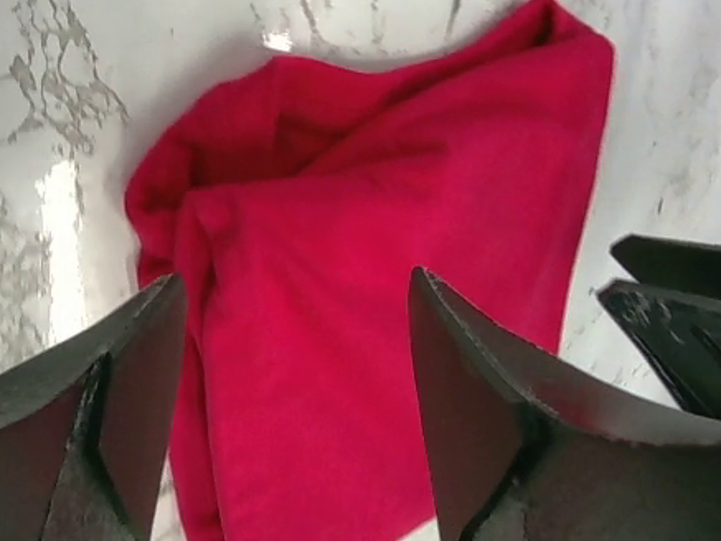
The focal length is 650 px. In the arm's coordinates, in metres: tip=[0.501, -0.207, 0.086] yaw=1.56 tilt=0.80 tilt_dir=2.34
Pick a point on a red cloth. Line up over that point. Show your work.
Red cloth: at (312, 180)
Spot straight below the gripper: (206, 231)
Offset right in the picture: about 0.035 m
Offset up in the picture: about 0.009 m
Picture right, in the arm's axes = (cos(yaw), sin(yaw)) = (cos(1.56), sin(1.56)) = (0.011, 1.000)
Picture up, in the arm's axes = (-sin(yaw), cos(yaw)) = (-1.000, 0.011)
Move = offset right * picture right + offset up * picture up = 0.035 * (0.011, 1.000) + 0.009 * (-1.000, 0.011) = (-0.009, 0.035) m
Target = tip + move = (0.501, -0.207) + (-0.009, 0.035) = (0.492, -0.172) m
Length of the move = sqrt((-0.009)^2 + 0.035^2) = 0.036 m
Lined up already (within 0.02 m)? 0.036 >= 0.02, so no
